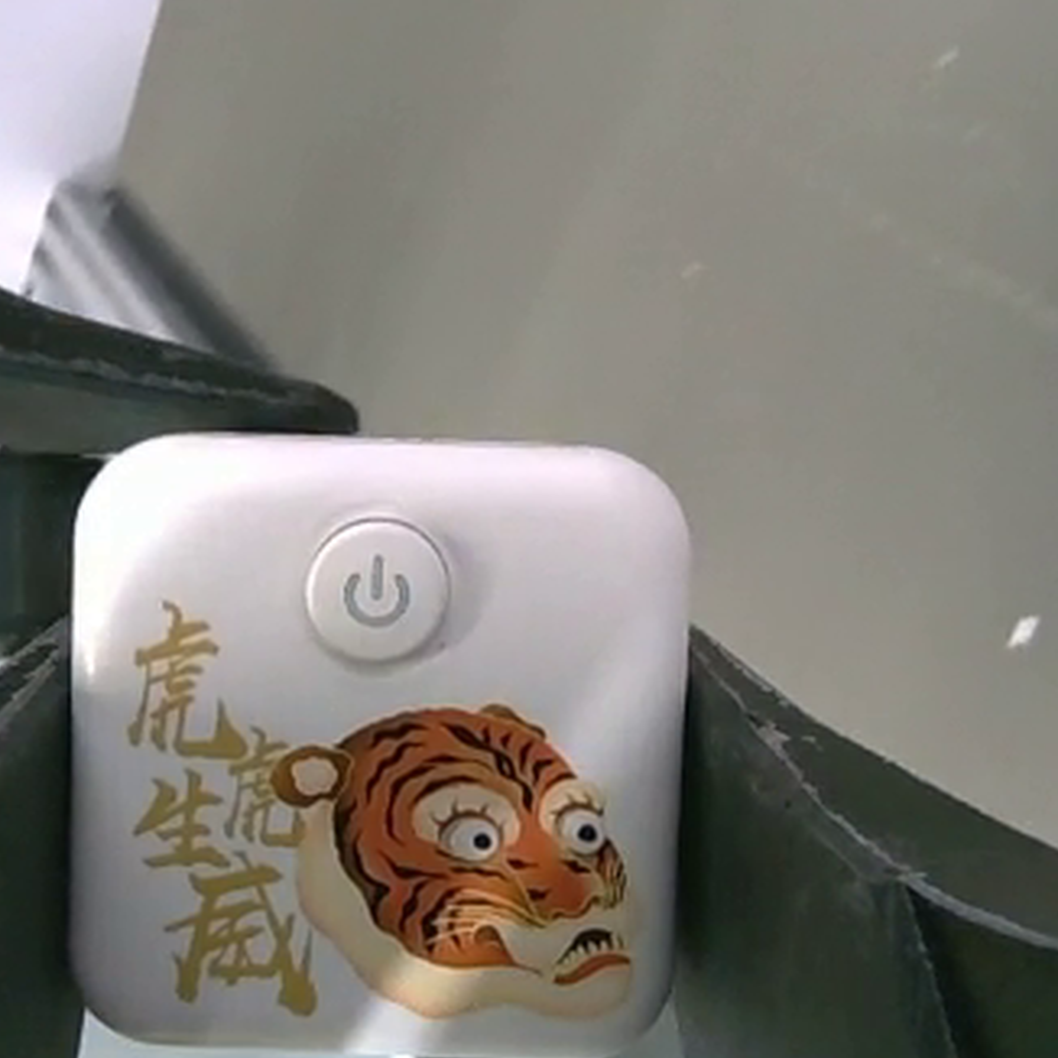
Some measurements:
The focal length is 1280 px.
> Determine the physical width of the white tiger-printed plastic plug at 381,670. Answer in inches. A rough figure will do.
2 inches.
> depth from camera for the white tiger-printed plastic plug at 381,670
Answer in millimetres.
110 millimetres.
